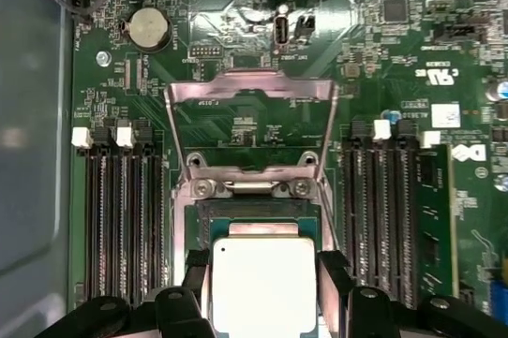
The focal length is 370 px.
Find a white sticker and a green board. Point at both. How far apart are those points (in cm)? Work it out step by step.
White sticker: pixel (444, 114), depth: about 17.9 cm
Green board: pixel (417, 49), depth: about 18.2 cm
Offset across the image: about 3.5 cm
Depth offset = 18.2 - 17.9 = 0.3 cm
Total distance = sqrt(offset across the image^2 + depth offset^2) = sqrt(3.5^2 + 0.3^2) = 3.5 cm
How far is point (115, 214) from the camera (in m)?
0.18
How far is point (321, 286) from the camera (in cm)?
13.7
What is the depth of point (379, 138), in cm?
16.2
